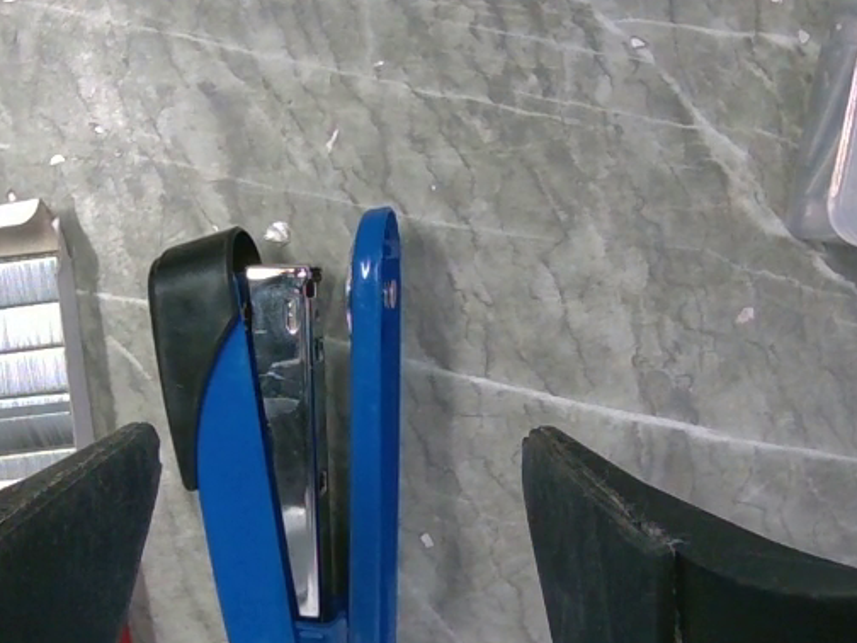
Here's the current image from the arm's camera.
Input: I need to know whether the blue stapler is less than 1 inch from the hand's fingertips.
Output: No
